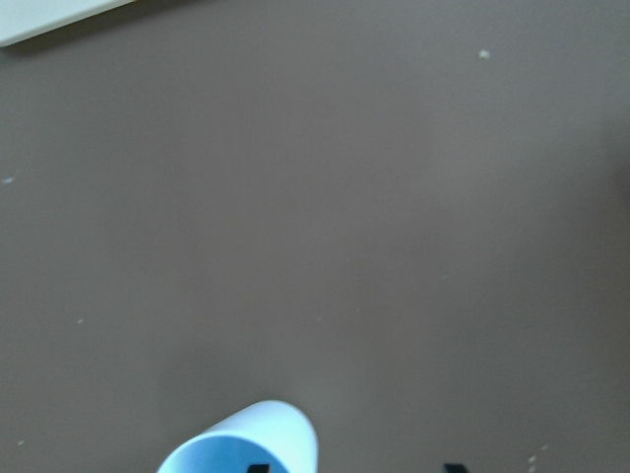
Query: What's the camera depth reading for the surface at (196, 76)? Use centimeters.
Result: Looks like 30.5 centimeters.
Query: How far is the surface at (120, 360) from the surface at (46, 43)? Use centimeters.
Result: Approximately 23.0 centimeters.
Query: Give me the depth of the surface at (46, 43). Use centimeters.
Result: It's about 32.5 centimeters away.
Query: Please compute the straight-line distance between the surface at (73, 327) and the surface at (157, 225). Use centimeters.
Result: Somewhere around 9.2 centimeters.
